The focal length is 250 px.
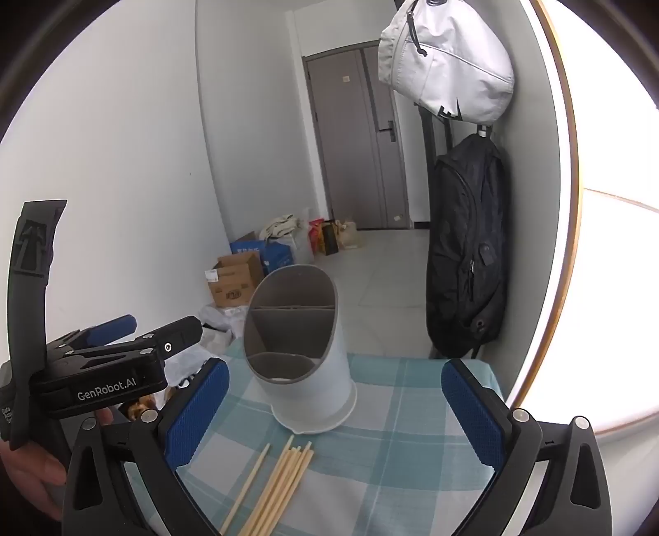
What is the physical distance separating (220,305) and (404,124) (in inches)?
84.20

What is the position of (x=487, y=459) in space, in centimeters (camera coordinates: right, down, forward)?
(4.9, 5.6, 5.7)

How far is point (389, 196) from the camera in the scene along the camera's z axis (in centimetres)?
236.6

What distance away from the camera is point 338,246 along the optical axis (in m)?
2.098

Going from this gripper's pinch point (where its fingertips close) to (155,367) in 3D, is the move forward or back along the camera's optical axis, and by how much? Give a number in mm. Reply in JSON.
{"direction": "back", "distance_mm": 33}

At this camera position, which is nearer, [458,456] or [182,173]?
[458,456]

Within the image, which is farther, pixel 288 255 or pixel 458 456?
pixel 288 255

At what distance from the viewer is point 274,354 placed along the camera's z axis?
0.254 m

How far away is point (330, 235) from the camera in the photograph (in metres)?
2.019

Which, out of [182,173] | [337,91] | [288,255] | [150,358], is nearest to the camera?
[150,358]

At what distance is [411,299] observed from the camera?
4.213 feet

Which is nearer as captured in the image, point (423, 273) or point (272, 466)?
point (272, 466)

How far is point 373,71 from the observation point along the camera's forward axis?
1744 mm

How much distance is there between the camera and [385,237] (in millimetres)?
2273

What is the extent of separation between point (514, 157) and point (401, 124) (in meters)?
2.120

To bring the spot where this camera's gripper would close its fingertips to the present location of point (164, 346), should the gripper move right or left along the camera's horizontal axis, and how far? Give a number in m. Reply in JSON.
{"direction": "left", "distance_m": 0.098}

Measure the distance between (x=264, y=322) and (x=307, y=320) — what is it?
56mm

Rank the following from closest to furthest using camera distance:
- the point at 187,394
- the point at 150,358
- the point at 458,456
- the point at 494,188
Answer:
1. the point at 187,394
2. the point at 150,358
3. the point at 458,456
4. the point at 494,188

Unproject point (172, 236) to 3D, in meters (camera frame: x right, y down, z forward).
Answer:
(-0.780, -0.240, 1.011)

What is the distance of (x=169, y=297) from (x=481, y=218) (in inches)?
48.20

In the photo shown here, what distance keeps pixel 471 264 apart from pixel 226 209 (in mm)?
1395

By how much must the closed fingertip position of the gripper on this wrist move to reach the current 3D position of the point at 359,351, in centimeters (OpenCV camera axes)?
(9.2, 22.7, 87.8)

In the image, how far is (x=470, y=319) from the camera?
0.434 m

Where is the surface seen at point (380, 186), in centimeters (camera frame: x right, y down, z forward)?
(43.4, -98.7, 234.6)

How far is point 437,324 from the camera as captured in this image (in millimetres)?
511

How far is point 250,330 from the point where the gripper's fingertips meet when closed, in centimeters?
18.2

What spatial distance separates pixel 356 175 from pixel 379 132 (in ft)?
1.669
